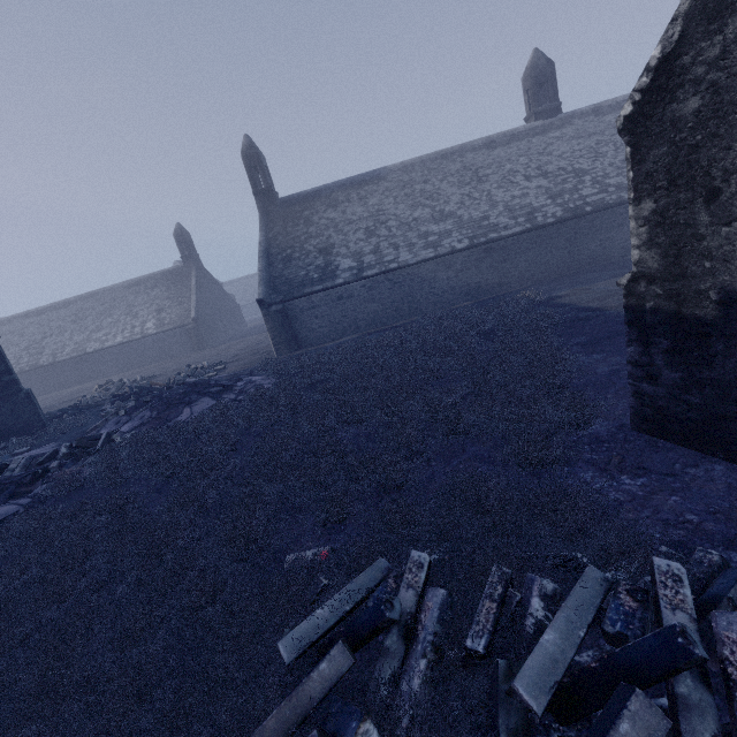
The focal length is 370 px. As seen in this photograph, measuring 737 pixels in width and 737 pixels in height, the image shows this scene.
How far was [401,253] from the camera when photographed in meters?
20.1

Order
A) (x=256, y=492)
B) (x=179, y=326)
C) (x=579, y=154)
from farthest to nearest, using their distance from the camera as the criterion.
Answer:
(x=179, y=326)
(x=579, y=154)
(x=256, y=492)

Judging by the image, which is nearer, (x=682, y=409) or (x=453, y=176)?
(x=682, y=409)

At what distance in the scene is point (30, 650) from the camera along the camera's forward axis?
13.3 feet

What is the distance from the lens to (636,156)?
13.7 feet

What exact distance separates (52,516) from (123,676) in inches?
222

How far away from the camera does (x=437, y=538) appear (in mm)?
4230

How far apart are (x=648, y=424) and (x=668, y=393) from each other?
2.04 feet

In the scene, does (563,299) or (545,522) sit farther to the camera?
(563,299)

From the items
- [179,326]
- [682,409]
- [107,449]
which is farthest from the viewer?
[179,326]

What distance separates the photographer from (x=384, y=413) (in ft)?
24.8

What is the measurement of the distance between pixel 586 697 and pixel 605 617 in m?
0.59

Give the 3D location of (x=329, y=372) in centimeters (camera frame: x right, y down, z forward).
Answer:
(-138, 14, 1323)

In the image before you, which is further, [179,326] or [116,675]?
[179,326]

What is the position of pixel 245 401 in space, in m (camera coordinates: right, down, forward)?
(-4.34, 1.16, 13.05)

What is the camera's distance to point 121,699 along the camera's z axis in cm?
327

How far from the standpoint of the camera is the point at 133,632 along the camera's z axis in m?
3.87

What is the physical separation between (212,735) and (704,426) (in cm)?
591

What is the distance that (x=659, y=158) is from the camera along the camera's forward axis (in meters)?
3.97

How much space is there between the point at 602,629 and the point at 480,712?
1.08m

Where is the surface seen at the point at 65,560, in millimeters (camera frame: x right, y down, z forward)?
(-4529, 2862, 5500)

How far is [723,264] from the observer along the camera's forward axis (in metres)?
3.77

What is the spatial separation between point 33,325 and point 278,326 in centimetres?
3802
